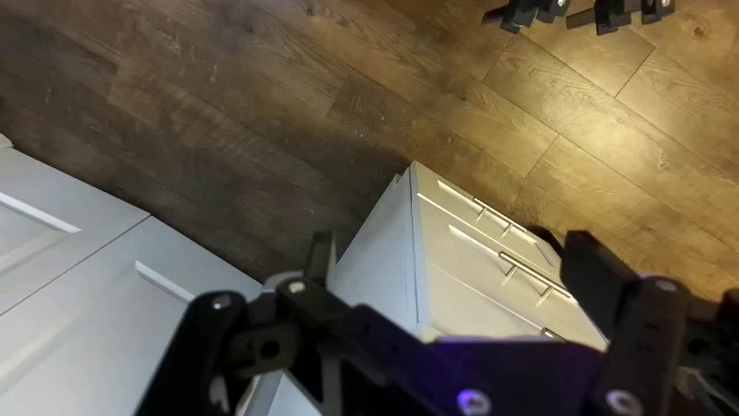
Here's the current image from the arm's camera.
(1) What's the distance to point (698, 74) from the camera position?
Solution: The depth of point (698, 74) is 112.5 cm.
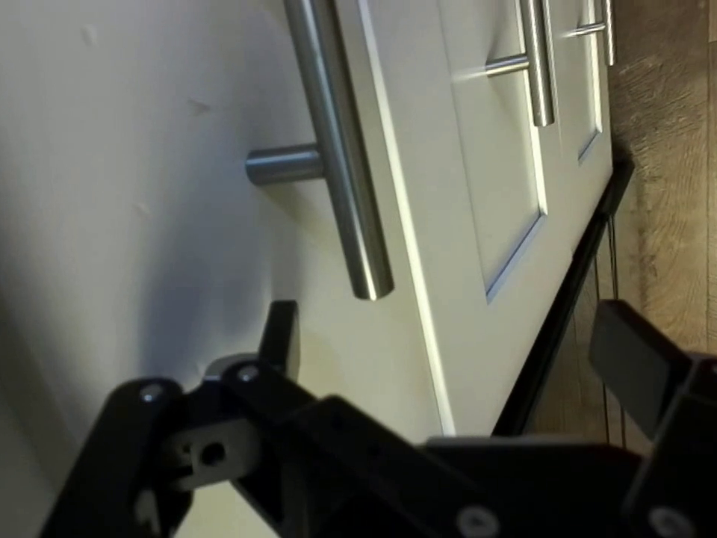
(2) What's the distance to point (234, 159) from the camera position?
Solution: The depth of point (234, 159) is 14.7 cm.
